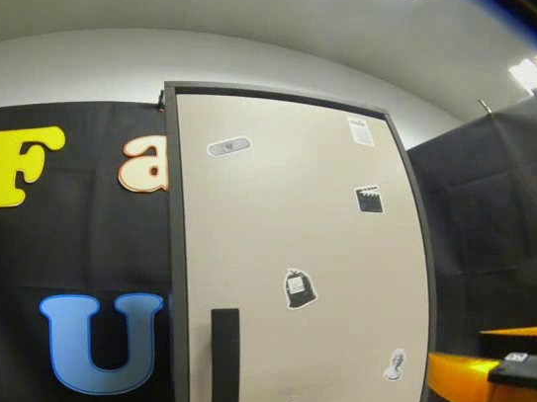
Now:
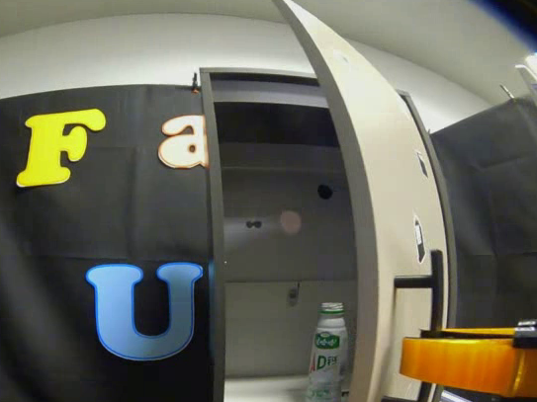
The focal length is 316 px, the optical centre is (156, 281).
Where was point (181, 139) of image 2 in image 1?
[143, 161]
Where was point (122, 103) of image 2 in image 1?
[83, 121]
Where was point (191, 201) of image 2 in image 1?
[151, 228]
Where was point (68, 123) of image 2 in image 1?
[26, 141]
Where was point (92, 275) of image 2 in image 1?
[46, 305]
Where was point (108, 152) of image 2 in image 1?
[66, 173]
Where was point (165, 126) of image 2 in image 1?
[127, 147]
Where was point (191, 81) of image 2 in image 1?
[157, 99]
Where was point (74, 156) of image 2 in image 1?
[30, 177]
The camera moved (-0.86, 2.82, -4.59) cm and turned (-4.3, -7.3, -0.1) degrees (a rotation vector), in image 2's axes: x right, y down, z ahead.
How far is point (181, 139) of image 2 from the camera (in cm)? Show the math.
Same point in image 1: (143, 161)
Lens distortion: too large to triangulate
Depth ≈ 91.5 cm
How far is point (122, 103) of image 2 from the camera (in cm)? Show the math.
Same point in image 1: (83, 121)
Lens distortion: too large to triangulate
Depth ≈ 92.3 cm
